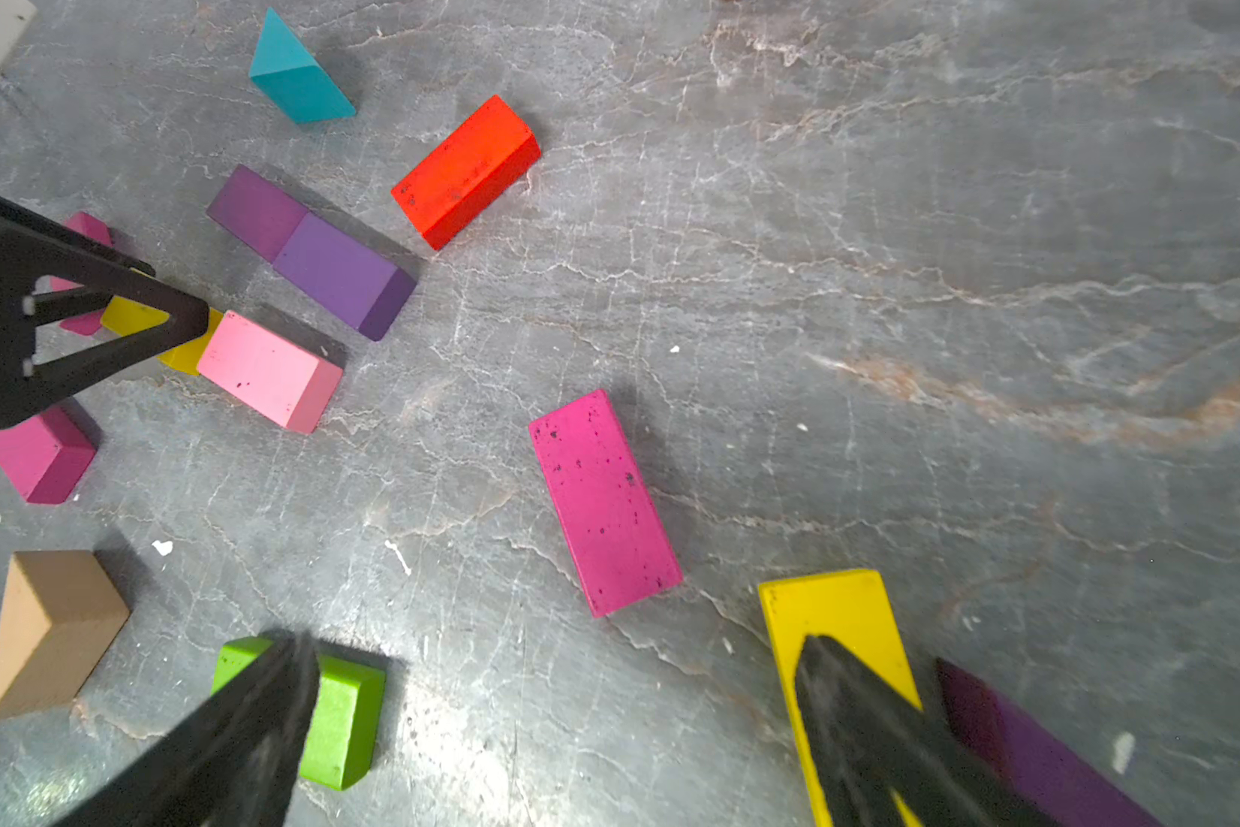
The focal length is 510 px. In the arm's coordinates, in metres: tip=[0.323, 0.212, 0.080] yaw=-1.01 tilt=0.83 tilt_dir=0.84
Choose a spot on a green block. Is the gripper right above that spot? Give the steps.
Green block: at (350, 713)
Going straight down, the gripper lands at: (623, 620)
Gap right in the image ≈ -0.087 m
Gap up in the image ≈ -0.027 m
Image right, in the arm's axes = (cos(yaw), sin(yaw)) = (cos(-1.01), sin(-1.01)) = (0.532, -0.847)
Image up, in the arm's axes = (-sin(yaw), cos(yaw)) = (0.847, 0.532)
Move = gap right · image right + gap up · image up = -0.087 · (0.532, -0.847) + (-0.027) · (0.847, 0.532) = (-0.069, 0.059) m
New position = tip + move = (0.323, 0.212) + (-0.069, 0.059) = (0.254, 0.271) m
Distance to move = √((-0.069)² + 0.059²) = 0.091 m
Lined up (within 0.02 m)? 0.091 ≥ 0.02, so no
